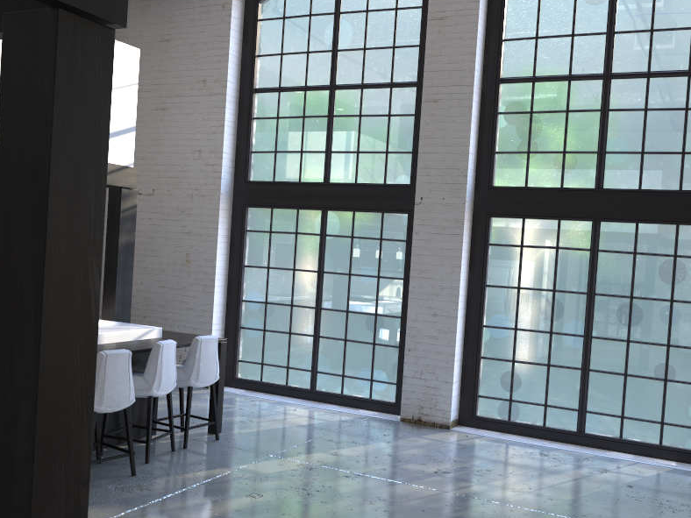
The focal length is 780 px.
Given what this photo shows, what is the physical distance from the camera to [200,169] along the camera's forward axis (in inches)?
369

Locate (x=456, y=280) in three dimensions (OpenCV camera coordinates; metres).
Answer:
(1.13, 0.22, 7.91)

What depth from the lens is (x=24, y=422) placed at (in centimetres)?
156

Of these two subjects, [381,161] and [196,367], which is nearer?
[196,367]

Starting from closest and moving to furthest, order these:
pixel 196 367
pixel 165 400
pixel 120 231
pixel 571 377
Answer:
pixel 196 367 → pixel 120 231 → pixel 571 377 → pixel 165 400

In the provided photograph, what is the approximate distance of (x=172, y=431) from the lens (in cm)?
636

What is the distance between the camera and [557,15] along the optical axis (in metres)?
7.84

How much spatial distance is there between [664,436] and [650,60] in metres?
3.56

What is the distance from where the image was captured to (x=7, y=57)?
5.25 ft

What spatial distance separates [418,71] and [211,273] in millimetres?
3347

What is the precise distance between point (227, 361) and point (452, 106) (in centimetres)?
407

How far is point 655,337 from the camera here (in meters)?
7.36

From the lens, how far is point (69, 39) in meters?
1.57

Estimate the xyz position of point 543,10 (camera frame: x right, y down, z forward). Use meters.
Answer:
(1.99, -2.51, 7.90)

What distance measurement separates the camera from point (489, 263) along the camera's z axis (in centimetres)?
809

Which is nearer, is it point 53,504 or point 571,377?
point 53,504

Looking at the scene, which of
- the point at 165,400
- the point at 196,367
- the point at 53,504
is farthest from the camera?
the point at 165,400

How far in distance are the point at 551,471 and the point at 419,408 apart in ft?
5.90

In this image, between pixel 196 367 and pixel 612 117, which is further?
pixel 612 117

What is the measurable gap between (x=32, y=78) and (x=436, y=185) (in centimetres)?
666

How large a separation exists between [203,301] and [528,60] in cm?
457

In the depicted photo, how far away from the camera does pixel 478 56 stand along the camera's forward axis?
26.0 feet

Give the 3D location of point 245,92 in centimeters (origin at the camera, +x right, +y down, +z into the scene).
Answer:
(-120, -201, 941)
